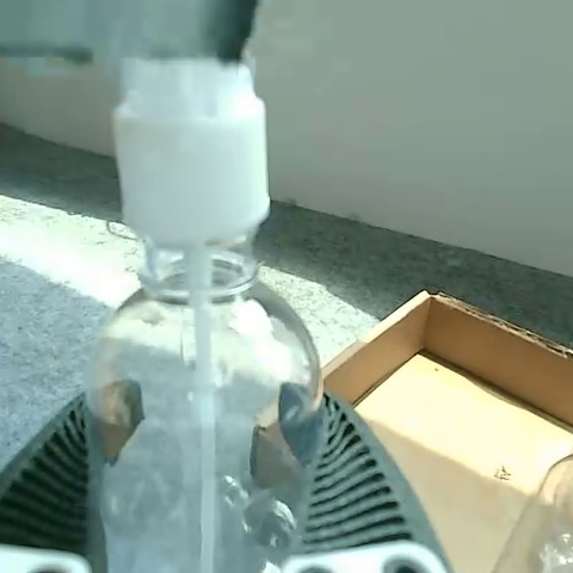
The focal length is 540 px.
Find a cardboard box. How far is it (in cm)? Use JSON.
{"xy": [475, 402], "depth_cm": 30.1}
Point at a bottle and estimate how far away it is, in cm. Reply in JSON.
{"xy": [205, 394], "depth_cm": 9.1}
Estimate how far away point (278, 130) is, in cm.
49.0
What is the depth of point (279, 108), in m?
0.479
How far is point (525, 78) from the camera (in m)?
0.369
